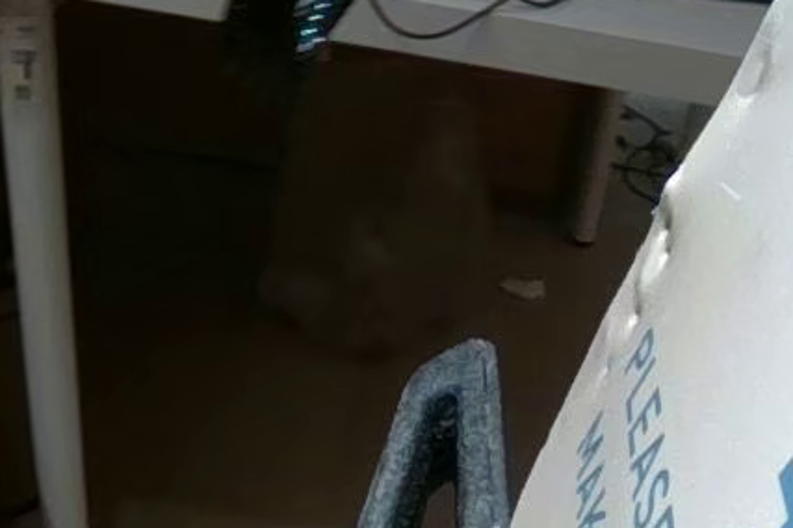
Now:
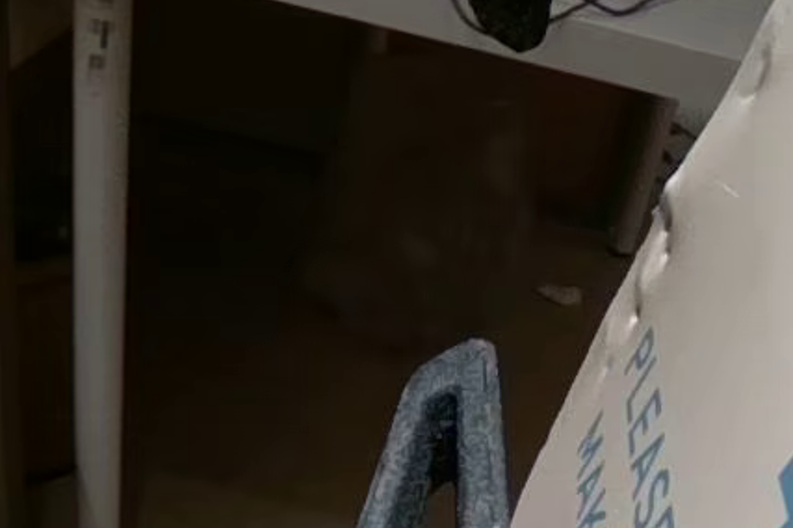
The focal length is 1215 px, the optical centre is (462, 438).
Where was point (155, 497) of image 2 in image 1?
[126, 524]
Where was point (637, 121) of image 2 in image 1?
[589, 113]
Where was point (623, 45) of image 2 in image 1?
[550, 38]
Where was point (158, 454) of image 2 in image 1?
[127, 480]
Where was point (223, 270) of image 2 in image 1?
[181, 290]
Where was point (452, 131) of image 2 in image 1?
[399, 133]
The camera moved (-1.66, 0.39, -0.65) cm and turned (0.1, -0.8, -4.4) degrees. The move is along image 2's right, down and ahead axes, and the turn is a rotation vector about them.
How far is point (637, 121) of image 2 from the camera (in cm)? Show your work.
Same point in image 1: (589, 113)
Lens distortion: small
Corrected for the turn = (589, 113) rotated by (-0.1, 0.8, 4.4) degrees = (631, 126)
Disparity in x = 631 - 637 = -6 px, too small to triangulate
Depth by eye ≈ 186.2 cm
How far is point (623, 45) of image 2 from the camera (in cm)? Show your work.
Same point in image 1: (550, 38)
Lens distortion: small
Corrected for the turn = (550, 38) rotated by (-0.1, 0.8, 4.4) degrees = (597, 48)
Disparity in x = 597 - 623 = -26 px
Pixels from centre = 597 - 462 = 135 px
Depth = (focal length · move right - pixels from centre · move ahead) / disparity = (1215 · (-1.66) - 135 · (-0.65)) / (-26) = (-2016.9 - (-87.75)) / (-26) = -1929.15 / (-26) = 74.2 cm
